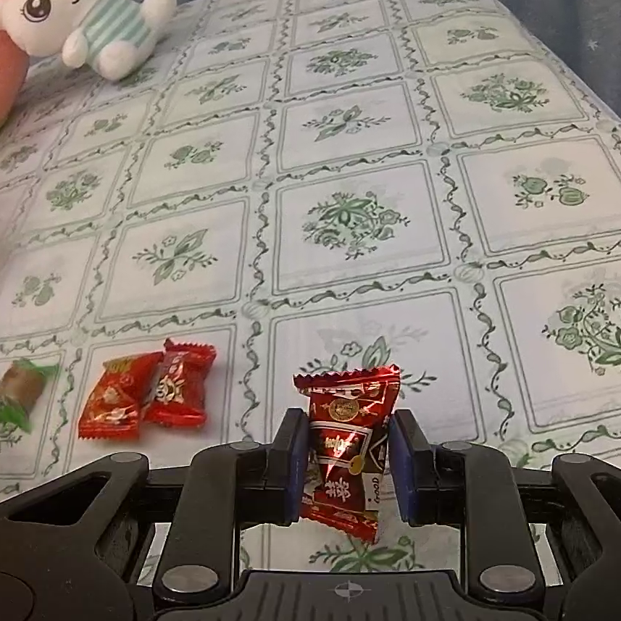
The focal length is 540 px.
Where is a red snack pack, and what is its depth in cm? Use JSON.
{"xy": [351, 404], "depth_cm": 14.3}
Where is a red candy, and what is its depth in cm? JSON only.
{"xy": [177, 385], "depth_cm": 21.2}
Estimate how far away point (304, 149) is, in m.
0.317
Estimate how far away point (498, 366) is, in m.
0.206
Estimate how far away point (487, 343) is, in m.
0.214
